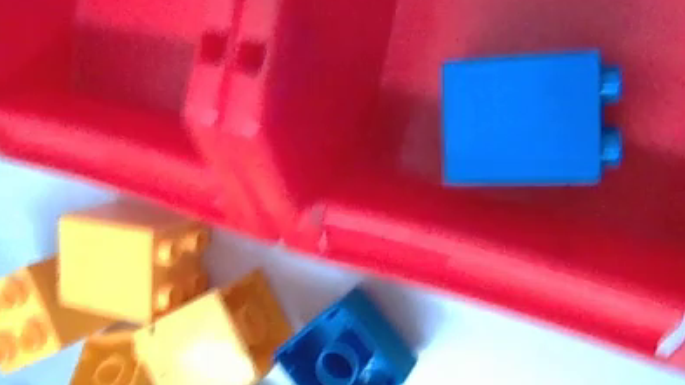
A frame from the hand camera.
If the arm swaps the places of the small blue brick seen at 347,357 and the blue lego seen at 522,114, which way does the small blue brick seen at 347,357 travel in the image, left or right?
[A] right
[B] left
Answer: A
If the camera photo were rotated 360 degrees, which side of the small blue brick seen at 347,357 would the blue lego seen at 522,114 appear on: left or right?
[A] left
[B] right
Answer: B
